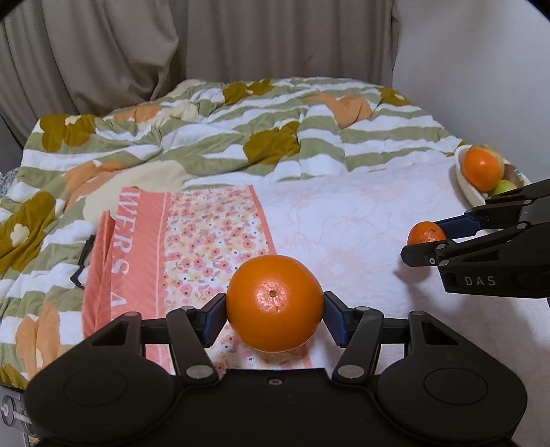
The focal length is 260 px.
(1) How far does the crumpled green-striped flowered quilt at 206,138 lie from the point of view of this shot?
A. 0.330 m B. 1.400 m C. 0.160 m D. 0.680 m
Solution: D
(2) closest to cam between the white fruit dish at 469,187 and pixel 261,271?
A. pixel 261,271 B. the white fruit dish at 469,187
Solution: A
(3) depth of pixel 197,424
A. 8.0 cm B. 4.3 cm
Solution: B
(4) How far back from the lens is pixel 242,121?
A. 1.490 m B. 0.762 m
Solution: B
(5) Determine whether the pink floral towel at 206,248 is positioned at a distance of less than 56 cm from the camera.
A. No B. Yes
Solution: B
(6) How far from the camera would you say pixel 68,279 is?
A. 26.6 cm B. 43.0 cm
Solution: B
